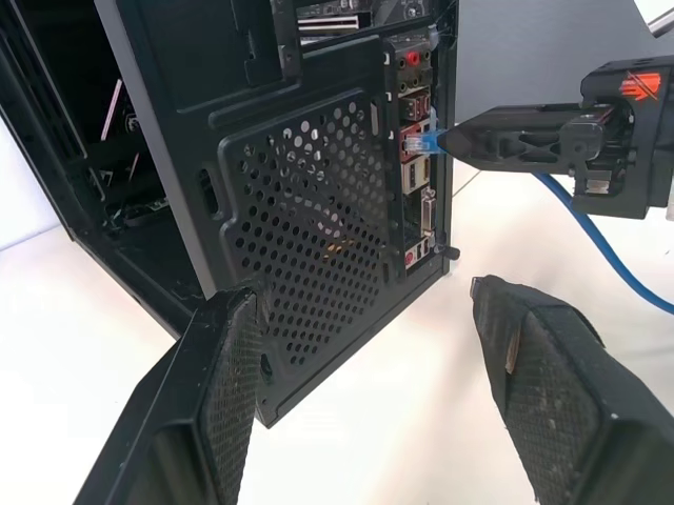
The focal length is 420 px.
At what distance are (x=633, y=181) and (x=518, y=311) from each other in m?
0.13

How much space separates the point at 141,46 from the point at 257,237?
0.286ft

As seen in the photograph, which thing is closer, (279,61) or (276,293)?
(279,61)

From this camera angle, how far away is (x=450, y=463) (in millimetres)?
209

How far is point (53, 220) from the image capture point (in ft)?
1.54

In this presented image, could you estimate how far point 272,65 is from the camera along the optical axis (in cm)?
16.4

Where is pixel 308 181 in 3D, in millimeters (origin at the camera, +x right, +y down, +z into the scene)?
(-14, -35, 201)

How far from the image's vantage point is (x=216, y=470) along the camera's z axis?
0.209ft

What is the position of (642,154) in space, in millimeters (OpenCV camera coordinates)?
(118, -39, 158)

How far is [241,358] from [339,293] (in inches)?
6.74

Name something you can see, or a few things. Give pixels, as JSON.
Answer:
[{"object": "mesh vent", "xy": [304, 211]}]

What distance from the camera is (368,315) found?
0.28 m

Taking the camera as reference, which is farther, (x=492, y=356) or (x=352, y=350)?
(x=352, y=350)

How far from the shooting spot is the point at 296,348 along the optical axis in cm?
23.8

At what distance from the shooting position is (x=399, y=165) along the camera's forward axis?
0.809 feet

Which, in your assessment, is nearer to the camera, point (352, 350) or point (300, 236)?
point (300, 236)

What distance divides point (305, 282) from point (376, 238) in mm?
58

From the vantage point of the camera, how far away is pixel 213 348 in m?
0.07
